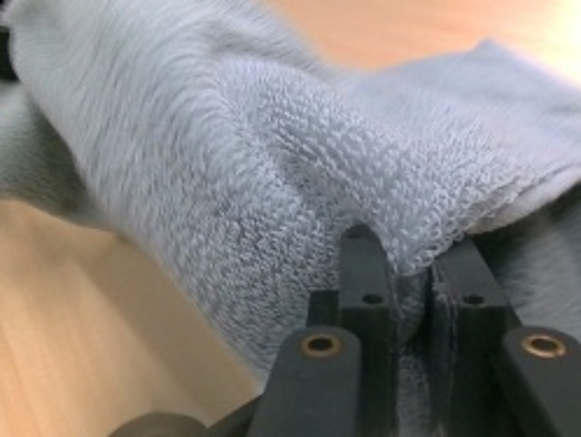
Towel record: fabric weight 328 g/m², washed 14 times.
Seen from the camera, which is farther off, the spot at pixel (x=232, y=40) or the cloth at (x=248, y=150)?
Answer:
The spot at pixel (x=232, y=40)
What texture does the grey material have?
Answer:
Looped, like terry towelling
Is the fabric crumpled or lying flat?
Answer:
Crumpled and bunched up
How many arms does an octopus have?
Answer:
An octopus has eight arms.
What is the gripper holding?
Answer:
It is holding a grey cloth.
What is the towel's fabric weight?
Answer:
The towel's fabric weight is 328 g/m².
